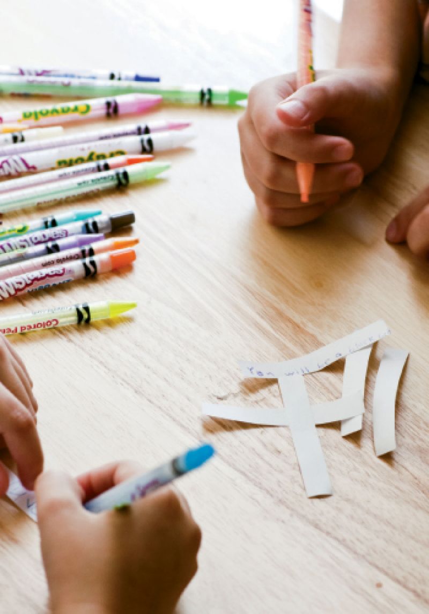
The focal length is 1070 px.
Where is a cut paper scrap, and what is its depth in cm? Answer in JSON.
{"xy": [284, 413], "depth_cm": 57.3}
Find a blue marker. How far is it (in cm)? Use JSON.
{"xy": [150, 480], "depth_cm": 45.1}
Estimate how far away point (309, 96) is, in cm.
62.8
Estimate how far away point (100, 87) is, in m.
0.753
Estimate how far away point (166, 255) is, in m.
0.647
